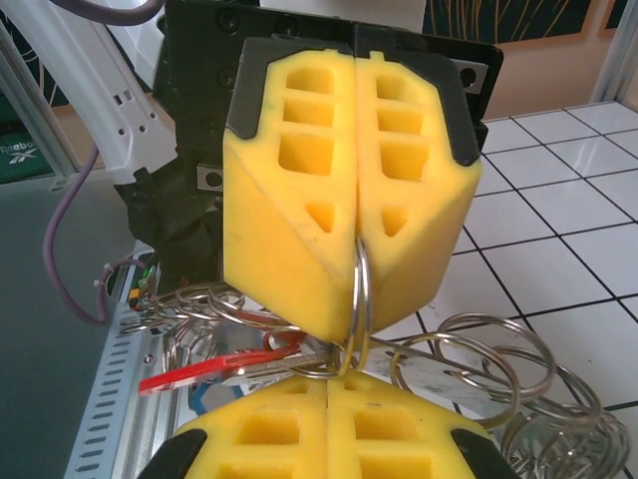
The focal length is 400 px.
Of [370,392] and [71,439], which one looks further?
[71,439]

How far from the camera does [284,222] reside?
6.4 centimetres

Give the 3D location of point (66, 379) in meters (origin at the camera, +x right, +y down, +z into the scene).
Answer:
(-0.250, 0.134, 0.386)

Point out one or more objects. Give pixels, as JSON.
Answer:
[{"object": "keyring", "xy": [361, 289]}]

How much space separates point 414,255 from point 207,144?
3.57 inches

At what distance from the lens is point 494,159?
0.605m

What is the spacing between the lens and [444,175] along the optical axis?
7.3 centimetres

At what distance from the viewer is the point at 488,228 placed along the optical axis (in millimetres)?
492

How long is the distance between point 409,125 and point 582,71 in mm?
849

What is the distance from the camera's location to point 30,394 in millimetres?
377

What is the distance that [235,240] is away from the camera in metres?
0.078

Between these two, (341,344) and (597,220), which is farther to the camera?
(597,220)

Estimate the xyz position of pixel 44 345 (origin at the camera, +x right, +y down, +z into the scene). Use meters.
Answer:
(-0.295, 0.110, 0.419)

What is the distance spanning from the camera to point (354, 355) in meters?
0.077

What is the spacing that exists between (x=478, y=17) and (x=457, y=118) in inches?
27.39

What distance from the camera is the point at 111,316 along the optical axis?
17.36 inches

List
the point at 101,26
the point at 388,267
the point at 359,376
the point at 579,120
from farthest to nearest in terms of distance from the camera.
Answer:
the point at 579,120, the point at 101,26, the point at 359,376, the point at 388,267

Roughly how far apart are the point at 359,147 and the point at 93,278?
511 millimetres
